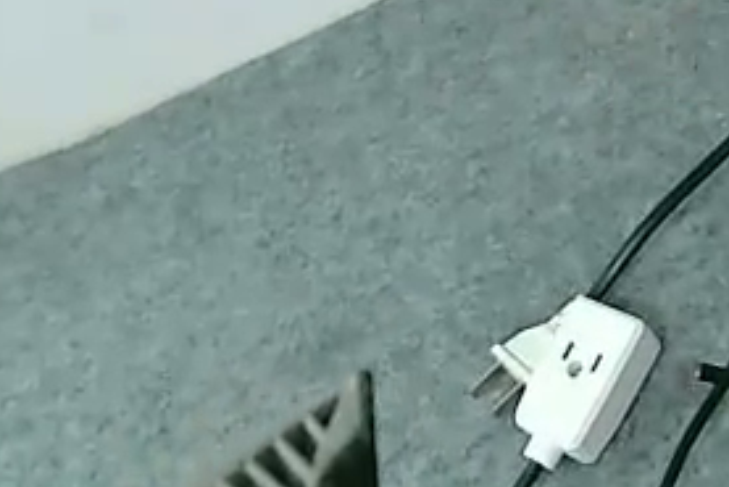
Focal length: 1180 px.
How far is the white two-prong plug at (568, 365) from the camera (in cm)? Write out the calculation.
Real size ≈ 5.2 cm
Endpoints: (527, 438), (604, 303)
Apparent size = √((604 − 527)² + (438 − 303)²) = 155 px
Depth = focal length × real size / apparent size = 1180 × 5.2 / 155 = 39.6 cm
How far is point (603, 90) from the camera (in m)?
0.493
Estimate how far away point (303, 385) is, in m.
0.468
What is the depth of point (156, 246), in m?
0.557
